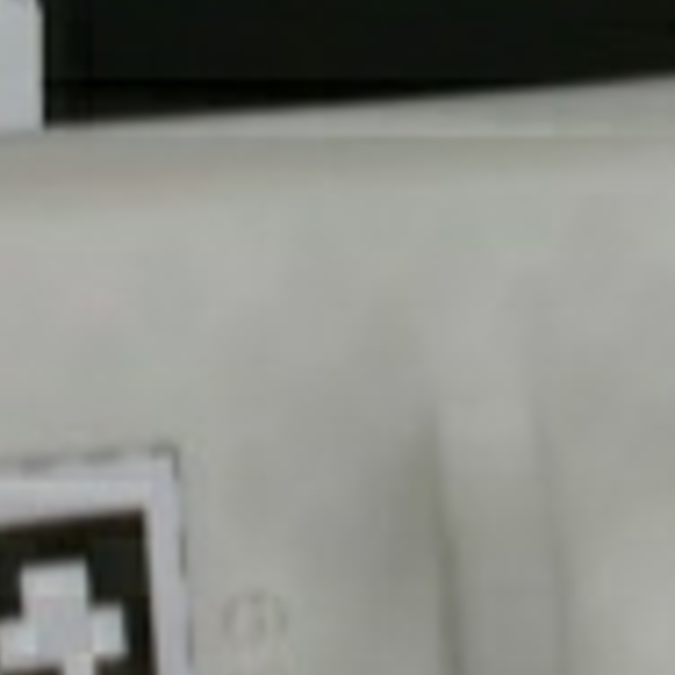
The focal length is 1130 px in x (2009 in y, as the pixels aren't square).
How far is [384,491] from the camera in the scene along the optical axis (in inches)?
4.38

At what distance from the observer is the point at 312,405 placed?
0.361ft

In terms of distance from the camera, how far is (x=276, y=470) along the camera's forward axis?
0.111 m

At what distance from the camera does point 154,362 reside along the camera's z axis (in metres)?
0.110

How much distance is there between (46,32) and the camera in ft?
0.549

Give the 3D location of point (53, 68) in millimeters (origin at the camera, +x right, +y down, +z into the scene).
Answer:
(-40, -22, 168)

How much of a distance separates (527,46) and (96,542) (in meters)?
0.070

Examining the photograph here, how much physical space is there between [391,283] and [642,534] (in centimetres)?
2.9

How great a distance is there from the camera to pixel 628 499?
0.110 metres

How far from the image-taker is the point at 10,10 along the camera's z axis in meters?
0.167

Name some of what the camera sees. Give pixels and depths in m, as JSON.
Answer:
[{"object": "white cabinet panel", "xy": [463, 391], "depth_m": 0.109}]

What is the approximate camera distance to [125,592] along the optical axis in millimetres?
115

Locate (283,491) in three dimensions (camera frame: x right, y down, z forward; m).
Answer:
(-0.005, 0.009, 0.112)
